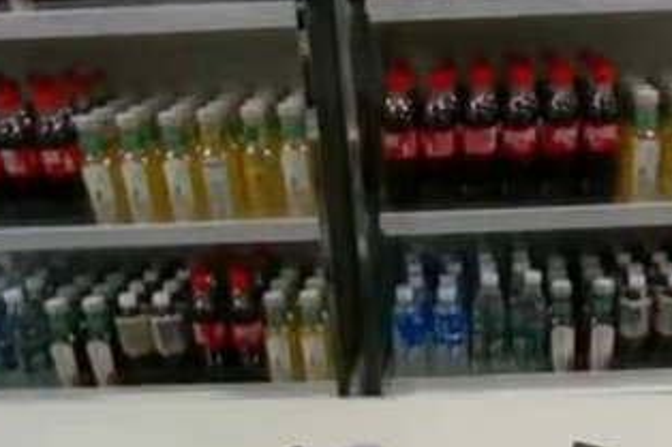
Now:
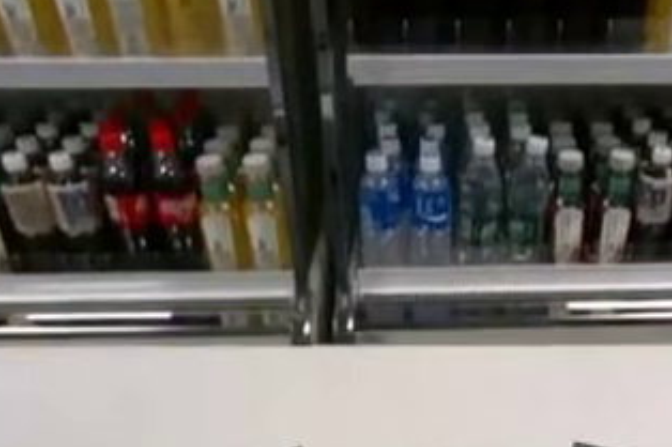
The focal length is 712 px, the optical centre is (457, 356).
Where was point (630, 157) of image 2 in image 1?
[610, 283]
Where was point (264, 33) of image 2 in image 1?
[316, 200]
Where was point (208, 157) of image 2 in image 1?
[273, 292]
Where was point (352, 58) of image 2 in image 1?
[383, 216]
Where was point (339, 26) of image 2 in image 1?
[373, 193]
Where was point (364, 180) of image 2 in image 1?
[395, 308]
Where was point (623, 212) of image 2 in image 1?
[608, 328]
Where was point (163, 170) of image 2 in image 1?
[238, 303]
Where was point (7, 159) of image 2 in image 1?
[122, 297]
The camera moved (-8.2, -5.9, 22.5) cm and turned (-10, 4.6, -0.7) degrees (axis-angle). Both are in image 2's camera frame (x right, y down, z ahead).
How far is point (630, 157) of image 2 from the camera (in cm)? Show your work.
In image 1: (610, 283)
Lens distortion: small
Without the rotation = (610, 283) rotated by (10, -4.6, 0.7) degrees = (557, 157)
Parallax in x = 557 - 630 = -73 px
Pixels from centre = 557 - 457 = 100 px
Depth = (focal length · move right - pixels from centre · move ahead) / parallax = (712 · (-8.2) - 100 · 22.5) / (-73) = (-5838.4 - 2250) / (-73) = -8088.4 / (-73) = 110.8 cm
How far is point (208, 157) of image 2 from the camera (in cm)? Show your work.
In image 1: (273, 292)
Lens distortion: small
Without the rotation = (273, 292) rotated by (10, -4.6, 0.7) degrees = (205, 157)
Parallax in x = 205 - 208 = -3 px, too small to triangulate
Depth ≈ 107.6 cm
